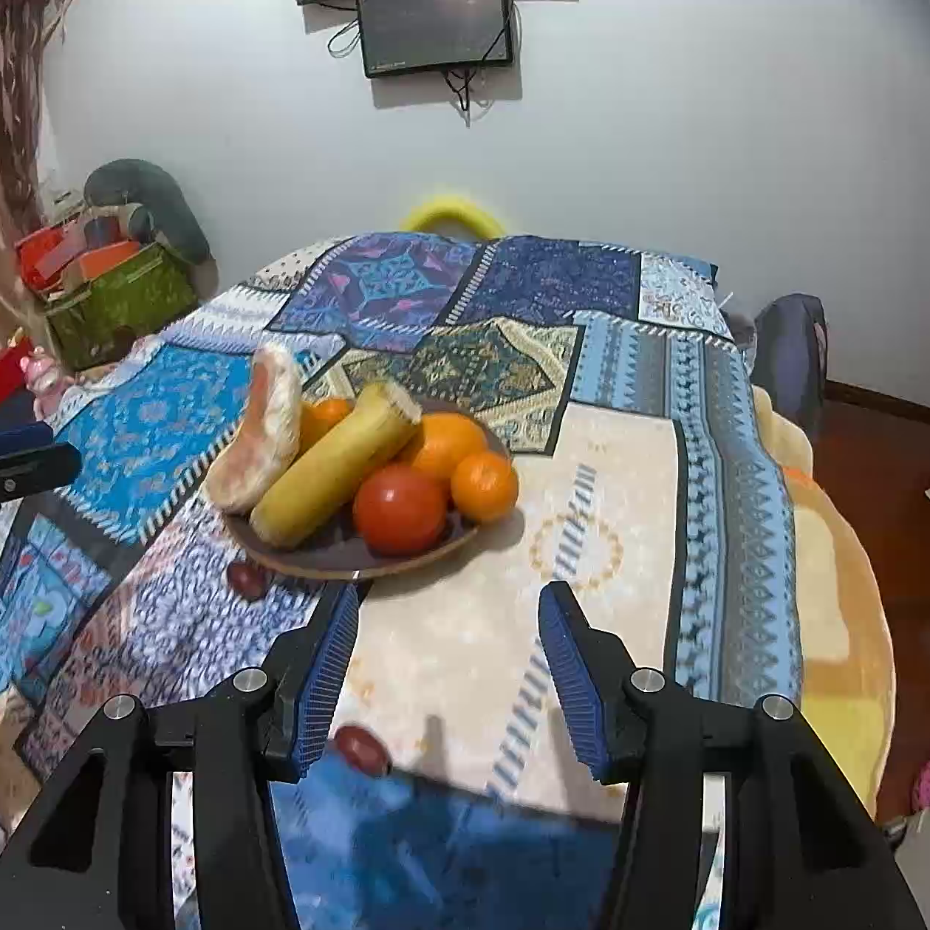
Reply with right or left: which side of the orange at (484, 484) is the yellow-green long fruit at (324, 478) on in the image? Answer in JSON. Answer: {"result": "left"}
With fingers that open to 0.1 m, is the red tomato at (398, 511) narrow enough for the gripper to close around it? Answer in JSON. Answer: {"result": true}
With the gripper camera view in mind, would the orange at (484, 484) be wider than 0.026 m? Answer in JSON. Answer: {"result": true}
Locate the plate at (332, 552) first; is the orange at (484, 484) on its left or right side in the image? Answer in JSON. Answer: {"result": "right"}
the spot where the red tomato at (398, 511) is: what camera-relative move (left/right, up/down, forward/back) gets the yellow-green long fruit at (324, 478) there? (Unit: meters) Positive means right and up and forward. Answer in JSON. Answer: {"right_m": 0.041, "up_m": -0.017, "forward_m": -0.005}
